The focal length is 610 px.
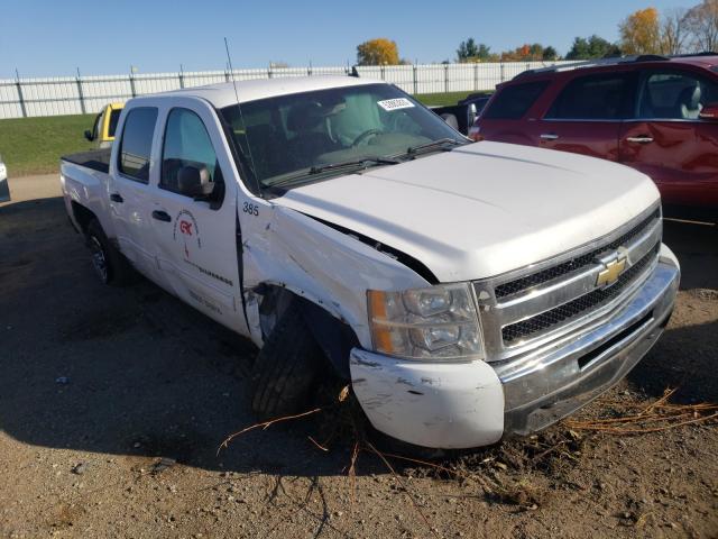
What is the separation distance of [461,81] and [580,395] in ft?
157

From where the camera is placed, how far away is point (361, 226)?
105 inches

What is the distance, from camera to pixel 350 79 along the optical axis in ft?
14.6

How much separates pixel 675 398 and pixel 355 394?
186cm

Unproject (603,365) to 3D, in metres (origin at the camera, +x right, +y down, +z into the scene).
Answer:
(1.09, 0.43, 2.71)

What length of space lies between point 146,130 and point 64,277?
9.45 feet

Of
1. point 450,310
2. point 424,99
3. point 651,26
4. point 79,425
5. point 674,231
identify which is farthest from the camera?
point 651,26

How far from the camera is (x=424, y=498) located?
8.86 ft

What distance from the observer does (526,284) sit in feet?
8.16

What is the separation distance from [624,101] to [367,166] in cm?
372

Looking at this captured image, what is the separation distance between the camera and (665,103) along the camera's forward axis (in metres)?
5.80

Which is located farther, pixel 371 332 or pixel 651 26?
pixel 651 26

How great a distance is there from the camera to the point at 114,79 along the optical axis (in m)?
39.2

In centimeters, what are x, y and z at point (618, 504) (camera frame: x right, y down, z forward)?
(109, 99, 256)

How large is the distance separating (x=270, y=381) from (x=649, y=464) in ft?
6.03

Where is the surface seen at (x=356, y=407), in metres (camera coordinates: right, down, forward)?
(-0.01, 0.68, 2.99)

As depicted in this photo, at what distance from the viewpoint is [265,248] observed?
315 cm

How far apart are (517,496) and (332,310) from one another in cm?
113

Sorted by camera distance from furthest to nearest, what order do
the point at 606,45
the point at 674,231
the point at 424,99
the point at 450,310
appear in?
the point at 606,45 > the point at 424,99 > the point at 674,231 > the point at 450,310

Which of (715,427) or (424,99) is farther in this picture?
(424,99)

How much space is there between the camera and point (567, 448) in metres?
2.94

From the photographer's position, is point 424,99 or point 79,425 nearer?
point 79,425

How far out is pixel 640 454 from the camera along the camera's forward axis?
2.87m
